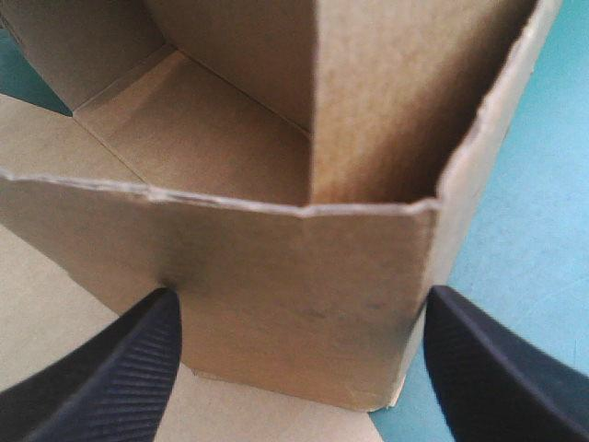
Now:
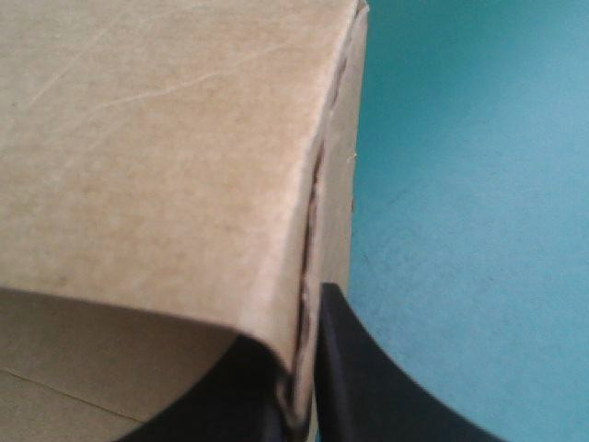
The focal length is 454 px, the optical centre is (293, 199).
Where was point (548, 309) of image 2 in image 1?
out of view
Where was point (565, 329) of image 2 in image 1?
out of view
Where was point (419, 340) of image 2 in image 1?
[509, 321]
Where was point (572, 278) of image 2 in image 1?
out of view
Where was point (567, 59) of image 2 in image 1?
out of view
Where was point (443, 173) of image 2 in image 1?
[528, 141]
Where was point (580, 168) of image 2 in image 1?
out of view
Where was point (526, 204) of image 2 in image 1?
out of view
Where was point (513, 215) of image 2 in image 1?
out of view
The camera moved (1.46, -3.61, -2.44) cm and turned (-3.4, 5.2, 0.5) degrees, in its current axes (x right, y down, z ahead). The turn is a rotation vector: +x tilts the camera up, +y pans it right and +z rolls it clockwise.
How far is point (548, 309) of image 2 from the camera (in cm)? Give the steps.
In image 1: out of view, so can't triangulate
Depth ≈ 27.9 cm
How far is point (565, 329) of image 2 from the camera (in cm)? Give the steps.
In image 1: out of view, so can't triangulate
Depth ≈ 27.4 cm
